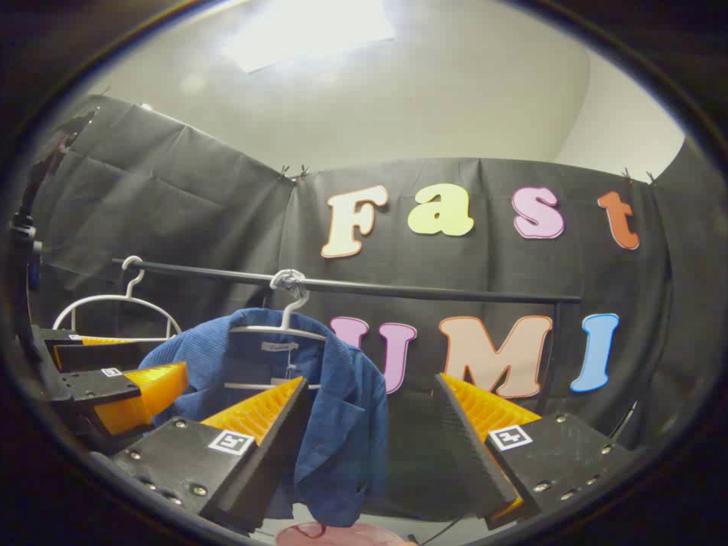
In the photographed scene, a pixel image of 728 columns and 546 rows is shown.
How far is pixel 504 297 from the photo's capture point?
1.109 ft

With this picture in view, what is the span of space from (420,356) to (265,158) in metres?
1.389

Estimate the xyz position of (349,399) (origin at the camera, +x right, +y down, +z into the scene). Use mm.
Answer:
(-25, 229, 336)

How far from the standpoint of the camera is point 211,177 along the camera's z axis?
747mm

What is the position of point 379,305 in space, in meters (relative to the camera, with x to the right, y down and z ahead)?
(0.052, 0.125, 0.798)

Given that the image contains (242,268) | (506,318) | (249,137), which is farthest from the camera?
(249,137)

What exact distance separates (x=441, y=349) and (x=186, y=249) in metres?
0.921

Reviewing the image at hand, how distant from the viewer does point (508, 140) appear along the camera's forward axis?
83.3 centimetres

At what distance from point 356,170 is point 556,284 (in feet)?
3.299

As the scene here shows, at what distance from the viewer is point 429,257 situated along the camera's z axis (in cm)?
78.4

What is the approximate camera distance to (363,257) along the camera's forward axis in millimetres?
885

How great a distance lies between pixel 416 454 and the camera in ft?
1.932

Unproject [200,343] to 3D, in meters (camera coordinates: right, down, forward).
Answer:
(-0.194, 0.092, 0.225)

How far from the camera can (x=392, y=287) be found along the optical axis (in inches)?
13.32

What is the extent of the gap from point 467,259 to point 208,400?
770 mm

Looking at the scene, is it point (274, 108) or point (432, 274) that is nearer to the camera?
point (432, 274)

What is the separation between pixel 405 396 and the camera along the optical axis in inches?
26.98

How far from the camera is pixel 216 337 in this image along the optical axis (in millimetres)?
235

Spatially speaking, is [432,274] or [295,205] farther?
[295,205]

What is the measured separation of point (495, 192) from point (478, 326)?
21.61 inches

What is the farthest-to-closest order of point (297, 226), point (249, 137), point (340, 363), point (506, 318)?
point (249, 137)
point (297, 226)
point (506, 318)
point (340, 363)

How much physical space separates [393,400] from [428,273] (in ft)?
1.629

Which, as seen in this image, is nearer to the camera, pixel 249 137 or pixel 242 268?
pixel 242 268
